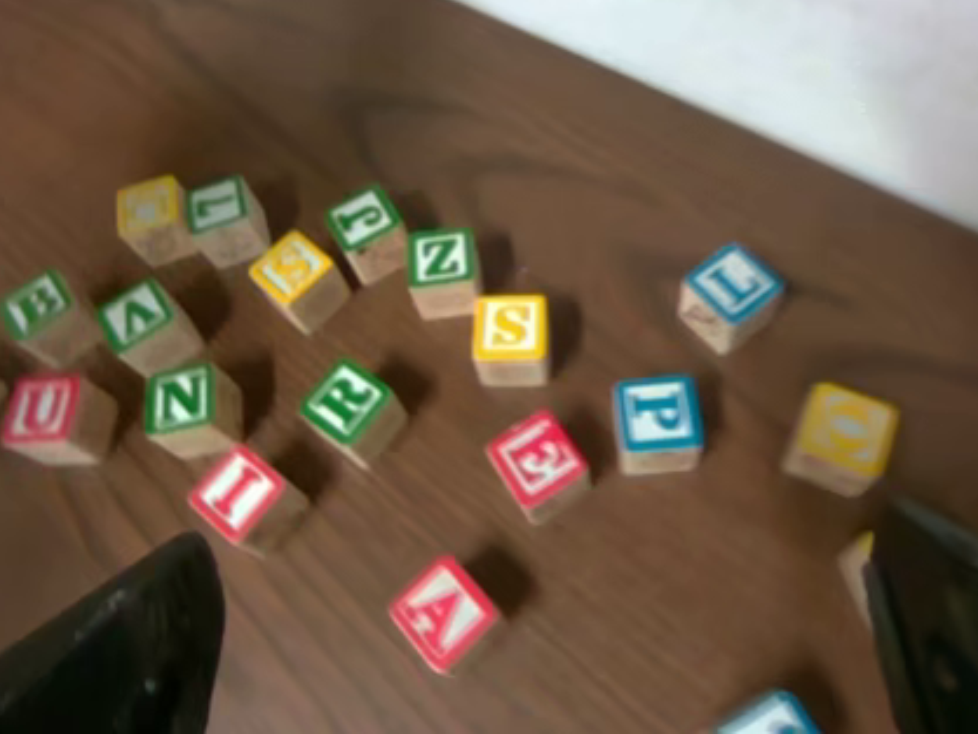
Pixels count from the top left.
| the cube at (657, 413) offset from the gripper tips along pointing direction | 182 mm |
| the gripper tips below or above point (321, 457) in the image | below |
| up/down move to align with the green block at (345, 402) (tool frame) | down by 94 mm |
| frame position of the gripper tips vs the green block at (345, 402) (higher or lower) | lower |
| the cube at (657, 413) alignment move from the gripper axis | right by 51 mm / down by 90 mm |
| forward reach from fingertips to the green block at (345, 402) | 197 mm |
